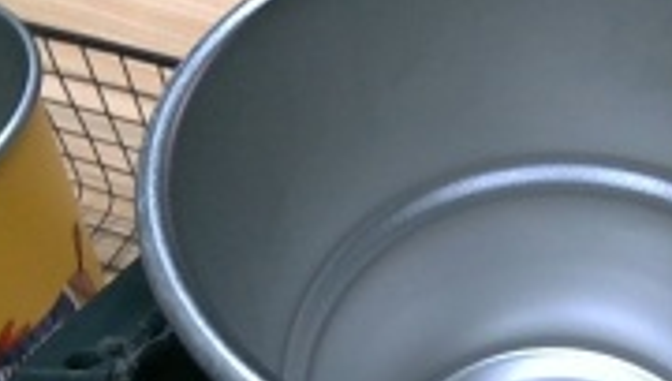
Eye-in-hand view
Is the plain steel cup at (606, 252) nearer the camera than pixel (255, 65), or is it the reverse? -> Pixel (255, 65) is the nearer one.
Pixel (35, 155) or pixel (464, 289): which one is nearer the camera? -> Pretty sure it's pixel (464, 289).
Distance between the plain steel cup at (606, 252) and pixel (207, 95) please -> I get 5.9cm.
